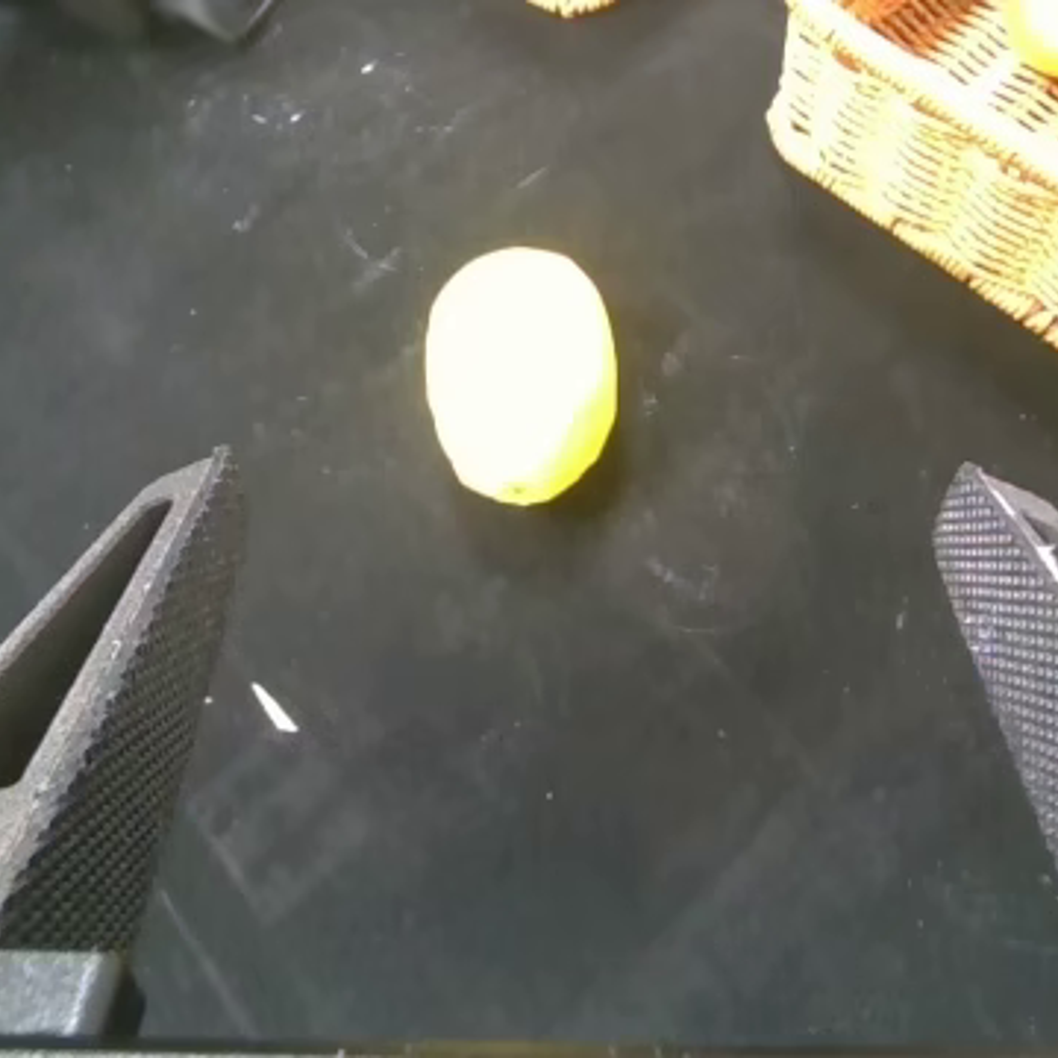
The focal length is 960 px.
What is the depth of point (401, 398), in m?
0.346
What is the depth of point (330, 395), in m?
0.351
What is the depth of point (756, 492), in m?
0.312
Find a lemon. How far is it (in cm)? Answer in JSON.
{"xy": [521, 371], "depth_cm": 29.0}
